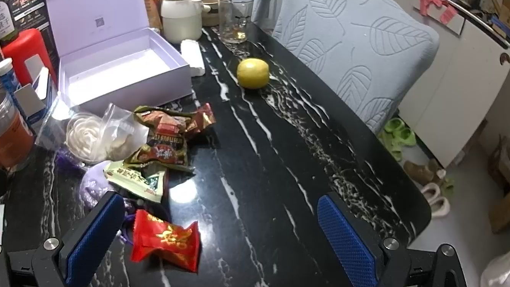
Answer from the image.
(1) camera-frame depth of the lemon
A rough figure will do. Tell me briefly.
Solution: Estimated at 15 in.
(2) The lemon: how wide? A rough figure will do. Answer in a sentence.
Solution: That'd be about 2 in.
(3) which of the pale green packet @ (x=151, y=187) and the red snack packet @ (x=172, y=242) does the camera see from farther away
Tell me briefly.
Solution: The pale green packet, by depth.
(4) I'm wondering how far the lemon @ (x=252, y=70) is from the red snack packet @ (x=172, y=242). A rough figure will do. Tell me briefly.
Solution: Roughly 11 in in a straight line.
